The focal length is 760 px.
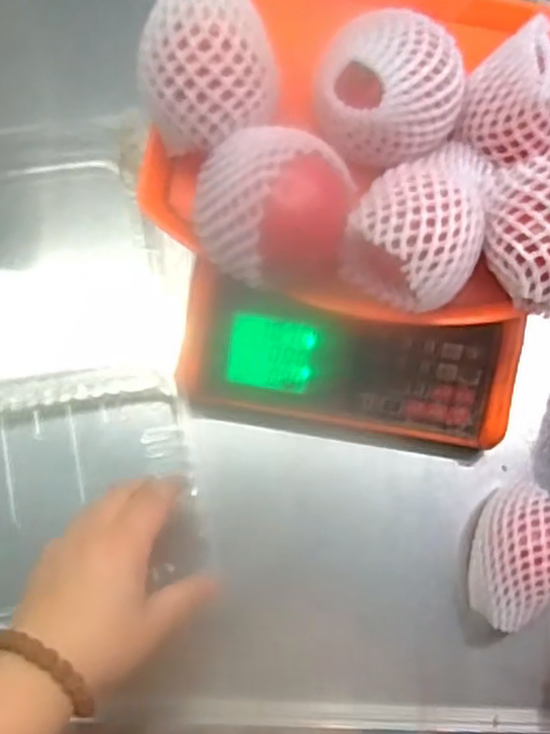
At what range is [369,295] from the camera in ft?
1.462

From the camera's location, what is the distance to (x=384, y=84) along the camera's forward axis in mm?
398

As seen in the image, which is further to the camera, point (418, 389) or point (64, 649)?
point (418, 389)

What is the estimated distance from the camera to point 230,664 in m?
0.516

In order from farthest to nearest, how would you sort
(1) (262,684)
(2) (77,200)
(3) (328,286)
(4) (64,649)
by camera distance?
(2) (77,200) → (1) (262,684) → (3) (328,286) → (4) (64,649)

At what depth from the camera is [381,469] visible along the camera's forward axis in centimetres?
55.3

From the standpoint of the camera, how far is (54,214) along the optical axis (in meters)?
0.593

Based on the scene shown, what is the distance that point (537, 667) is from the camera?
1.751 ft

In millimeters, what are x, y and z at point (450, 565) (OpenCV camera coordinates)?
(132, 149, 550)

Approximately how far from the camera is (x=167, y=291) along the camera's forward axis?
0.563m

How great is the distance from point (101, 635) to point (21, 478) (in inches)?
7.09

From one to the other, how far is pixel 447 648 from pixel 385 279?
0.929 feet

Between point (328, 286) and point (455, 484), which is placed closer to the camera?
point (328, 286)

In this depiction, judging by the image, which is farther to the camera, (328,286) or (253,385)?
(253,385)

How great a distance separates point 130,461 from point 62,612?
0.539ft

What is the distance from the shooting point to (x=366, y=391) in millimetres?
534

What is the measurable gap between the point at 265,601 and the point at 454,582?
0.143 meters

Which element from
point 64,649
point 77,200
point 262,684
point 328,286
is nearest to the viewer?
point 64,649

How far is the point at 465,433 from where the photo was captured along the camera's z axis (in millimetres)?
530

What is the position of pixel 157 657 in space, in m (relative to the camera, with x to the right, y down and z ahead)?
(-0.077, 0.193, 0.503)

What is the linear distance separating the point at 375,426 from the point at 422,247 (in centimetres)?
17.4

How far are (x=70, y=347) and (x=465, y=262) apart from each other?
0.968 ft

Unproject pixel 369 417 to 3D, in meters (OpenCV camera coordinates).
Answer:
(0.069, 0.036, 0.542)
